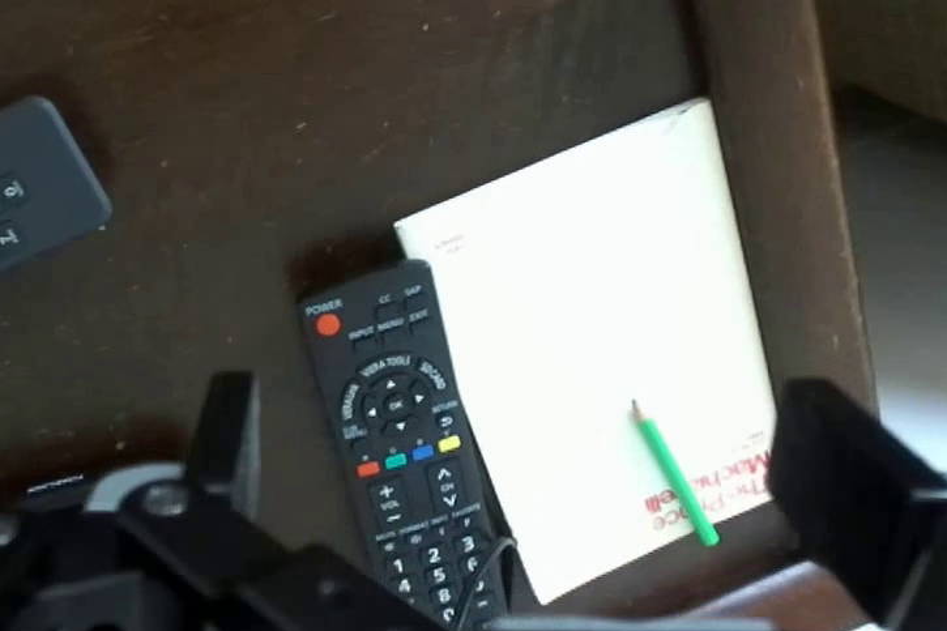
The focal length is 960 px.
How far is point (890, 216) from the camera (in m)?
0.786
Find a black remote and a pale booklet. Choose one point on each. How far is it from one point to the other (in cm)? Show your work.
Black remote: pixel (397, 410), depth: about 36.9 cm
Pale booklet: pixel (571, 319), depth: about 38.5 cm
Difference across the image: about 7.9 cm
Depth difference = 38.5 - 36.9 = 1.6 cm
Distance = sqrt(difference across the image^2 + depth difference^2) = sqrt(7.9^2 + 1.6^2) = 8.1 cm
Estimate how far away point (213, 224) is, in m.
0.351
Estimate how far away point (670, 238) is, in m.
0.378
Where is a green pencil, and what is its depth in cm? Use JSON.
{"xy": [674, 474], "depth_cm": 40.7}
